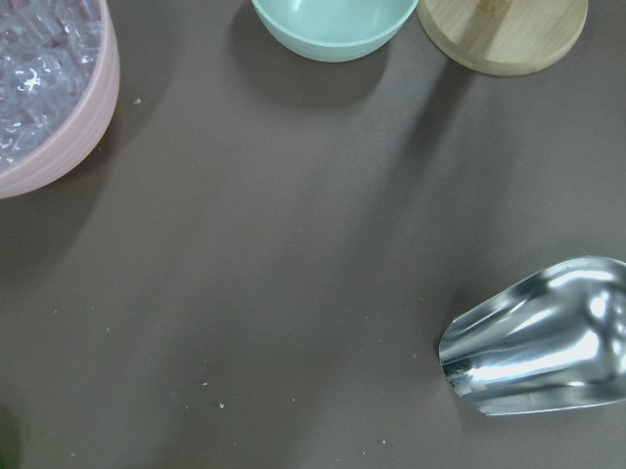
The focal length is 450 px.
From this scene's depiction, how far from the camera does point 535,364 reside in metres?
0.318

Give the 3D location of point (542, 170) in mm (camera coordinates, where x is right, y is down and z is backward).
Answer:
(185, -51, -366)

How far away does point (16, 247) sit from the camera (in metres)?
0.344

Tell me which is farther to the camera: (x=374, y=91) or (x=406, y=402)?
(x=374, y=91)

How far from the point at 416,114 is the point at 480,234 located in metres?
0.110

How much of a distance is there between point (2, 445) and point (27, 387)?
0.136 feet

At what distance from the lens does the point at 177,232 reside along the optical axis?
13.73 inches

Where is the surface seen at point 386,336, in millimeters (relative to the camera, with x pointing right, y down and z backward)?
(54, 77, -337)

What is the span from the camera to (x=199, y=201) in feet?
1.161

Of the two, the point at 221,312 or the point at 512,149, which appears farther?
the point at 512,149

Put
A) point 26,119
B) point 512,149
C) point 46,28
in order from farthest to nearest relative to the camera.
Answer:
point 512,149
point 46,28
point 26,119

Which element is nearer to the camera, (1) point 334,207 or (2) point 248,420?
(2) point 248,420

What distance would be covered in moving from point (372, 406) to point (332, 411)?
0.029 metres

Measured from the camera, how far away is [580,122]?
14.78 inches

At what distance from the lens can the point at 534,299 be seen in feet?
1.059

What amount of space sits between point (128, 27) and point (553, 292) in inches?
15.66

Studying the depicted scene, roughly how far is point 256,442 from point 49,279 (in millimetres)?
196

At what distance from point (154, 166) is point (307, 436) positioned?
23.5cm

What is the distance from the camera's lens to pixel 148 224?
0.350 meters

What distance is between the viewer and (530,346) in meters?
0.321

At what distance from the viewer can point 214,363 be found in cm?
33.1

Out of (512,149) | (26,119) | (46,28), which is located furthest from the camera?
(512,149)

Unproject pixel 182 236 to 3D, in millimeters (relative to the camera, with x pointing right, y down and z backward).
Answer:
(-101, 3, -348)
